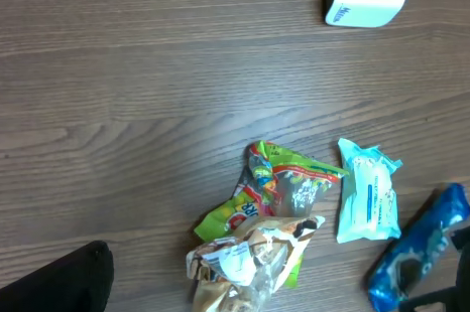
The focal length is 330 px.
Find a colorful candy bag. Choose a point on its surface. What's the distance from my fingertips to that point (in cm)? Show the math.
Where the fingertips would meet: pixel (277, 260), depth ~ 9.5 cm
Colorful candy bag: pixel (405, 264), depth ~ 40.8 cm
Forward = object depth - fingertip depth = 40.8 - 9.5 = 31.3 cm
Right of the fingertips ~ 15.8 cm
Down from the fingertips ~ 11.6 cm
Total distance = sqrt(forward**2 + right**2 + down**2) = sqrt(31.3**2 + 15.8**2 + 11.6**2) = 36.9 cm
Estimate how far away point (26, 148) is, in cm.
36.1
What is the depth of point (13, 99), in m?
0.361
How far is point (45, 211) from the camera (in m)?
0.361
